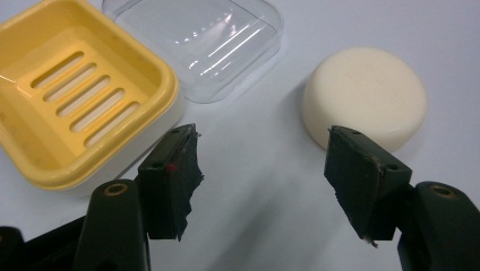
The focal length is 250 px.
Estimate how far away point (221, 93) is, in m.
0.18
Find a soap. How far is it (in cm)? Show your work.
Position in the image: (366, 98)
Edges: (303, 95), (427, 103)
Span in pixels = √((427 − 303)² + (103 − 95)²) = 124 px
Real span ≈ 6.4 cm
Depth = focal length × real span / span in pixels = 250 × 6.4 / 124 = 12.9 cm
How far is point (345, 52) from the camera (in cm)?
14.4
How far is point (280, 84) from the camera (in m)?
0.18
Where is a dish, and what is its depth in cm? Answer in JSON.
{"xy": [74, 106], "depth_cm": 16.6}
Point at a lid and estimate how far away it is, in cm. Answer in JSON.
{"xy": [197, 38], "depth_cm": 20.0}
